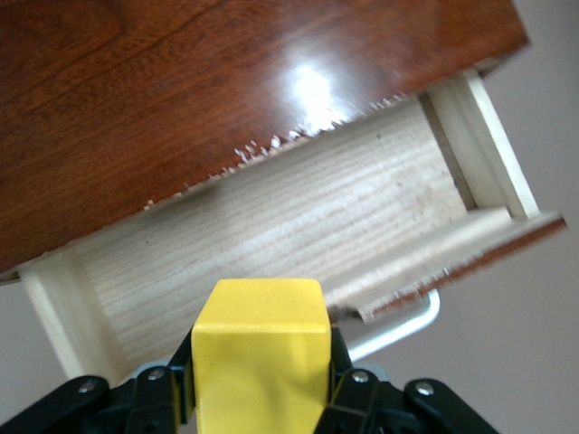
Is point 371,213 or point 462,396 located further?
point 462,396

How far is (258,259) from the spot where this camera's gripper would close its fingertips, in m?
0.112

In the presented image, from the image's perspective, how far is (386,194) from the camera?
276mm

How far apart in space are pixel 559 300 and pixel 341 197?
0.326 metres

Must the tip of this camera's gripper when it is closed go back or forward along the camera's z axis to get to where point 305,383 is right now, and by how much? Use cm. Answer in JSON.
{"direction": "back", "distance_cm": 3.4}

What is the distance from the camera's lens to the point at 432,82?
191 millimetres

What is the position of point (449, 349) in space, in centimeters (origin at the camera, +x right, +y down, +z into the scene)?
(18.1, 15.1, 40.0)

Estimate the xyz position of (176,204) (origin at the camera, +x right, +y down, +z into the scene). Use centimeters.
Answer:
(-8.8, -1.0, 26.8)

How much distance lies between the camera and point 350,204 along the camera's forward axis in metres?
0.275

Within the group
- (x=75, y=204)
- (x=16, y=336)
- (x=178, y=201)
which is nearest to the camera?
(x=75, y=204)

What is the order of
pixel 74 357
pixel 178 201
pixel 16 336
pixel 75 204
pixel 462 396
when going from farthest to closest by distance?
pixel 462 396 → pixel 16 336 → pixel 178 201 → pixel 74 357 → pixel 75 204

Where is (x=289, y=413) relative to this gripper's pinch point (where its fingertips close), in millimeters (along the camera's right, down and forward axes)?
(10, 14, -33)

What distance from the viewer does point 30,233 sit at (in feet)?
0.597

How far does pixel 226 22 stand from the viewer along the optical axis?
0.619 feet

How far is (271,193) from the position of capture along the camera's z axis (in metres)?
0.272

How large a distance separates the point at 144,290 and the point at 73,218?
101 millimetres

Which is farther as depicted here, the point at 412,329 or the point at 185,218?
the point at 185,218

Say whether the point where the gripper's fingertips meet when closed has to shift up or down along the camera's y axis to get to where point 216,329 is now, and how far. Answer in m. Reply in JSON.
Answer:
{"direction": "up", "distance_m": 0.020}

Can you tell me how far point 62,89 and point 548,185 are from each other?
0.483 metres

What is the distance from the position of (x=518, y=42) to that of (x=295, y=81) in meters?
0.128

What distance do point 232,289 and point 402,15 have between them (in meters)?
0.172

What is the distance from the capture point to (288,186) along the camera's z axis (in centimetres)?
27.2

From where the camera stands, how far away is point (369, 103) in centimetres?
19.0

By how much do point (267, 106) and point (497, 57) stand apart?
13.2 cm

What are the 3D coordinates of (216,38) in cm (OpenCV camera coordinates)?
(-4.1, -9.8, 18.8)

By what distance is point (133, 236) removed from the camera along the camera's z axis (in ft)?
0.878

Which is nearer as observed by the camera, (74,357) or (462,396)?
(74,357)
